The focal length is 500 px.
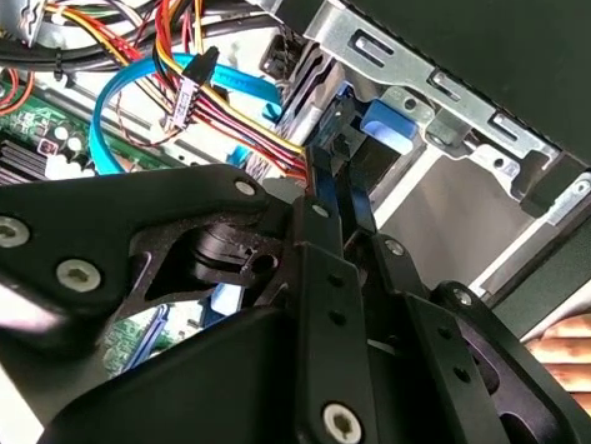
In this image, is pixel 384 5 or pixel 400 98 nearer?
pixel 384 5

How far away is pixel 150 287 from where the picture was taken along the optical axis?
0.347 feet

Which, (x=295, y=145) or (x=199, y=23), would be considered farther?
(x=199, y=23)

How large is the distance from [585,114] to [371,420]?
0.111m

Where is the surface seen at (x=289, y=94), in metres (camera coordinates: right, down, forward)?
(-0.003, -0.060, 0.231)

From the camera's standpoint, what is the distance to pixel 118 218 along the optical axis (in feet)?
0.275

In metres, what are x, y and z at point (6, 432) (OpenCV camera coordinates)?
(-0.040, 0.029, 0.068)

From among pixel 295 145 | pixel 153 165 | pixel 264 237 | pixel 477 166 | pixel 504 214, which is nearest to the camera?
pixel 264 237

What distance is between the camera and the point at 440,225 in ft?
0.832

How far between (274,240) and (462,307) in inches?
1.86

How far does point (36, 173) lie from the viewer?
1.034 ft

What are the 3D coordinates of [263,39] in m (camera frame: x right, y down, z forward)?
(-0.018, -0.104, 0.279)

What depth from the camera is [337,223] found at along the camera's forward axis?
119 millimetres

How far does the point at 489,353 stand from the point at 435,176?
0.609ft

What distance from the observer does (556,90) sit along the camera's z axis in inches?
5.14

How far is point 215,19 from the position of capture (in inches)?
8.46

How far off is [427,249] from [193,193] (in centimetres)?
18.0

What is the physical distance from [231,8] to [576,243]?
162 millimetres

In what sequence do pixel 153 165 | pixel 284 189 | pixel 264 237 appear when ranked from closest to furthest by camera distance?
1. pixel 264 237
2. pixel 284 189
3. pixel 153 165

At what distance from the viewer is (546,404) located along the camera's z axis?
0.096 m

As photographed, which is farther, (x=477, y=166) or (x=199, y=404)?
(x=477, y=166)

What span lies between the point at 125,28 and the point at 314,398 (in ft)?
0.861

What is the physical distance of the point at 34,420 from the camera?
2.47 inches
